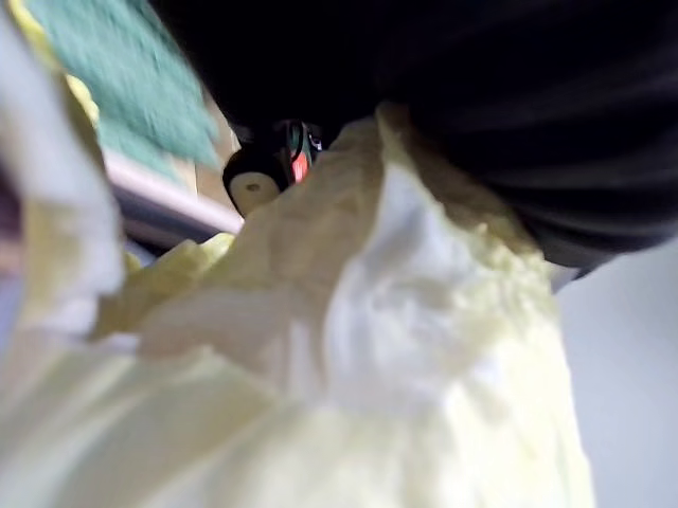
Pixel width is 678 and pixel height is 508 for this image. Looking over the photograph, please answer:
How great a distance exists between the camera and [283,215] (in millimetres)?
76

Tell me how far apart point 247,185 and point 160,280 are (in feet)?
0.221

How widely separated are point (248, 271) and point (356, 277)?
2.3 centimetres

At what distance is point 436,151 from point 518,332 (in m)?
0.046

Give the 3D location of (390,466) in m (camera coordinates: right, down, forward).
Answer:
(0.006, 0.030, 0.048)

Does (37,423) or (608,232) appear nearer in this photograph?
(37,423)

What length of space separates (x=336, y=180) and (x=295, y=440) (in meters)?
0.055

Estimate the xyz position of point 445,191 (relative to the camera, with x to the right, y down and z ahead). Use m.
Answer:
(0.024, -0.018, 0.078)

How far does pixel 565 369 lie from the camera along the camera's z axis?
0.236 feet

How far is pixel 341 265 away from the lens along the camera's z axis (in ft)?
0.204

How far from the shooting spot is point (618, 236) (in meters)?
0.078

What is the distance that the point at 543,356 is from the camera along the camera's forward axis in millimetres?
66

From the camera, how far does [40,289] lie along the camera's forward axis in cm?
6.0

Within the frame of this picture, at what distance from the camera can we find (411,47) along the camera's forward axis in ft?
0.209

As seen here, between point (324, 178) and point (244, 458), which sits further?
point (324, 178)

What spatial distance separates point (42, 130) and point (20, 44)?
16 millimetres

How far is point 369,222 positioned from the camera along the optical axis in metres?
0.066

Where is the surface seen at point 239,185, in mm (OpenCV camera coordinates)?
(-45, -33, 134)

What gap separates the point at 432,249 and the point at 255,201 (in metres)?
0.097

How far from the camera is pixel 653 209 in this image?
6.4cm
